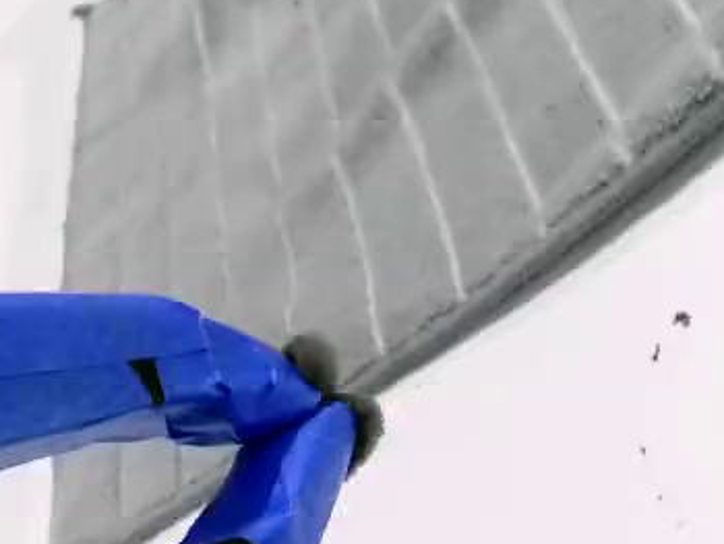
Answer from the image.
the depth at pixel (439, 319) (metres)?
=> 0.215 meters
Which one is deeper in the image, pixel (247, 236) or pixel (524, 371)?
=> pixel (247, 236)
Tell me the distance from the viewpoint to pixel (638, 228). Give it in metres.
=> 0.191 meters
